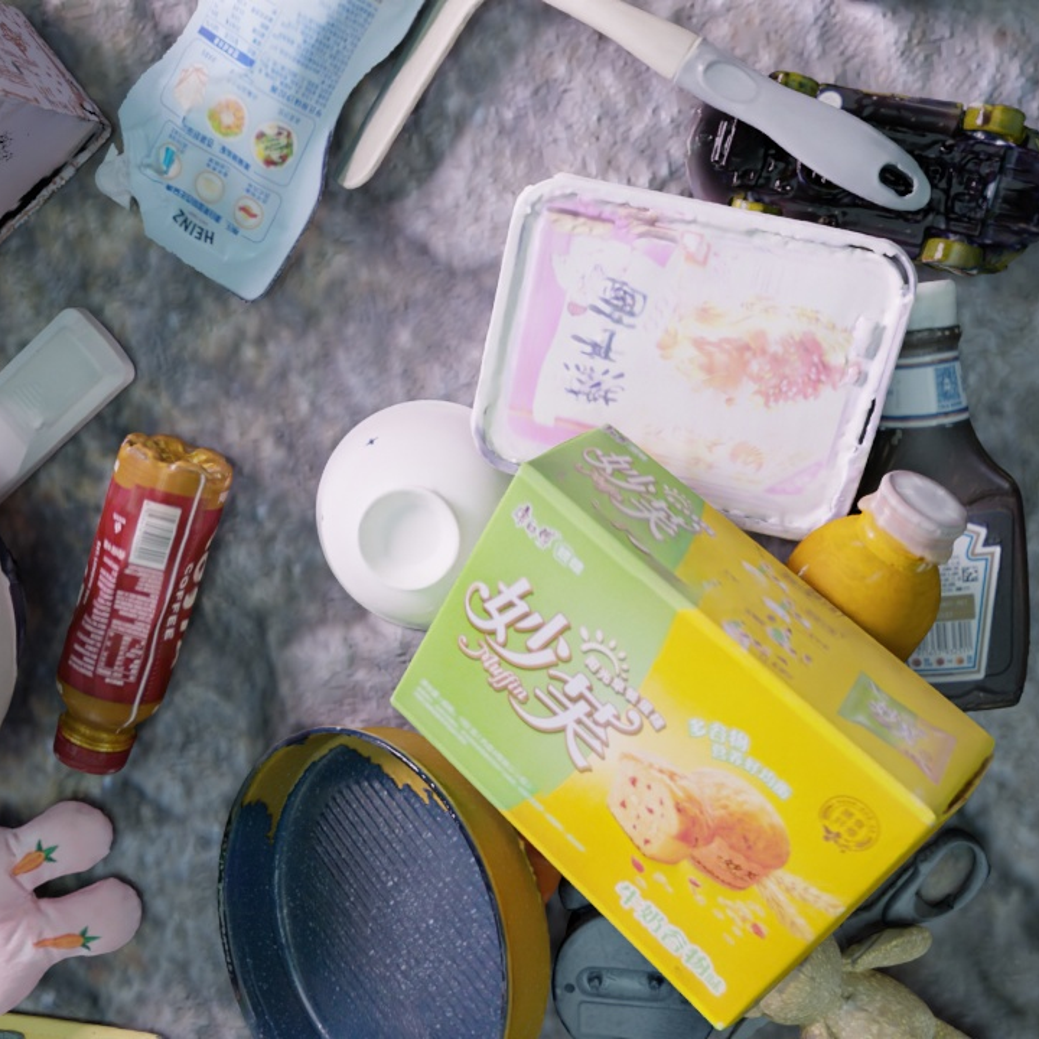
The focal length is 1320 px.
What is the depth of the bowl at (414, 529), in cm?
64.0
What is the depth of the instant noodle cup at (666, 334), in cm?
59.9
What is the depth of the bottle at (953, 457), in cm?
60.5
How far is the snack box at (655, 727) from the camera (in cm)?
56.1
